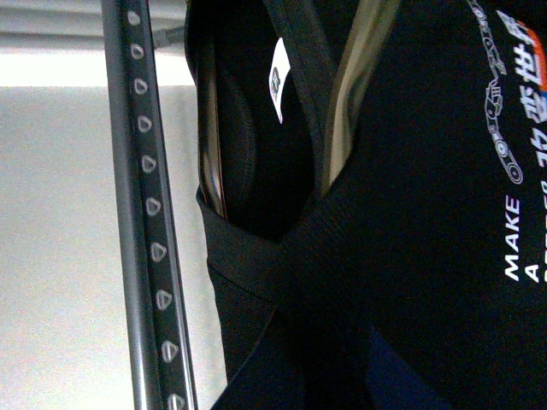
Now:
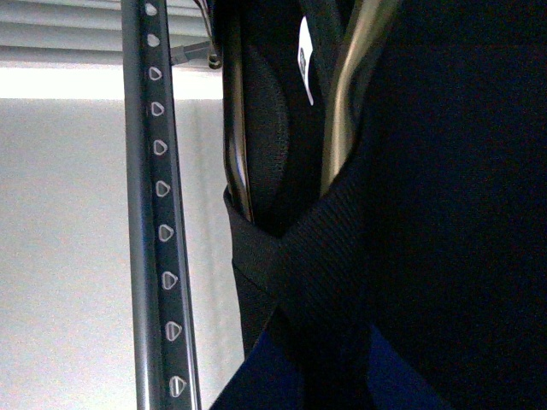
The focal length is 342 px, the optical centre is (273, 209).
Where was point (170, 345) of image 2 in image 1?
[163, 319]
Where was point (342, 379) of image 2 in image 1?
on the gripper
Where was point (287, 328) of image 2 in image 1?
on the gripper
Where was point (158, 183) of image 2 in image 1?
[145, 165]
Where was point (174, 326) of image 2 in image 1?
[166, 301]
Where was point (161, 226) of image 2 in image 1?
[150, 207]
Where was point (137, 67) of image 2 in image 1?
[118, 53]
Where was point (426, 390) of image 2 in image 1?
on the gripper
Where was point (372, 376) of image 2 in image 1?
on the gripper
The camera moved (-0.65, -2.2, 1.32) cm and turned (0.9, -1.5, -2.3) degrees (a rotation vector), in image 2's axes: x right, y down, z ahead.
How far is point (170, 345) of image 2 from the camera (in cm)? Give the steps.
Same point in image 1: (163, 319)
Lens distortion: small
Corrected for the turn = (163, 319) rotated by (-0.9, 1.5, 2.3) degrees = (168, 320)
Disparity in y = 320 - 345 = -25 px
Pixels from centre = 320 - 209 = 111 px
Depth = (focal length · move down - pixels from centre · move ahead) / disparity = (342 · (-2.2) - 111 · 1.32) / (-25) = (-752.4 - 146.52) / (-25) = -898.92 / (-25) = 36.0 cm
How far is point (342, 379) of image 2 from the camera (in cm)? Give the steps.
Same point in image 1: it moves with the camera, so can't triangulate
Depth ≈ 6.8 cm
